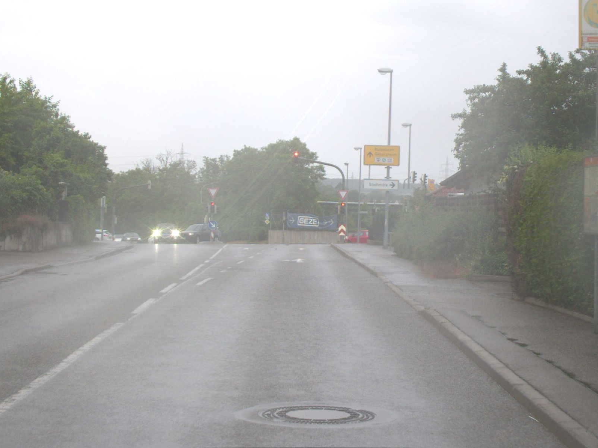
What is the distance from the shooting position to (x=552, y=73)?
2678 centimetres

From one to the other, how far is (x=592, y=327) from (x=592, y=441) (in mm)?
7001

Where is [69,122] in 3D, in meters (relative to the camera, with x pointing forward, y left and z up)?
(75.69, 13.58, 5.98)

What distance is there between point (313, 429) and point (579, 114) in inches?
696

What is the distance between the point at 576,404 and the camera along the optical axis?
9.11 metres

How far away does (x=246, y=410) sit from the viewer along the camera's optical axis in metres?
9.39

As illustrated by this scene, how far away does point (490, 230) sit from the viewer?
2793 centimetres

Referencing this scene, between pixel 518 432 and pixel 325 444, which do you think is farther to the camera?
pixel 518 432

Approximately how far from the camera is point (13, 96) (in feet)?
242

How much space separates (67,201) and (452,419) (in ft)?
119

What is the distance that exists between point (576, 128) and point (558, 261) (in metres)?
10.8

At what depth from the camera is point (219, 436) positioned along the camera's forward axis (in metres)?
8.48

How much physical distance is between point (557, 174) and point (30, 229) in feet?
85.0

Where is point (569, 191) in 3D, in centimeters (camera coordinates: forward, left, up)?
(1597, -337, 41)

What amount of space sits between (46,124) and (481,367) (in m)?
53.0

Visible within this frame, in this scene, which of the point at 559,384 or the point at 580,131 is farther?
the point at 580,131

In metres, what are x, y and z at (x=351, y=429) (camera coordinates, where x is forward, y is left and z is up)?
(8.62, -0.35, -1.37)

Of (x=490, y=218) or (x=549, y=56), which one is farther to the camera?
(x=490, y=218)

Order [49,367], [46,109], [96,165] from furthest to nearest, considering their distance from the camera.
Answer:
[46,109]
[96,165]
[49,367]

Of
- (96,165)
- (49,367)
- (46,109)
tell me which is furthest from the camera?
(46,109)

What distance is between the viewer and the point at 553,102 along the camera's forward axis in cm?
2514

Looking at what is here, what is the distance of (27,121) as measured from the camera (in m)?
73.1

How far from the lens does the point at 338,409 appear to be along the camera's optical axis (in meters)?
9.50
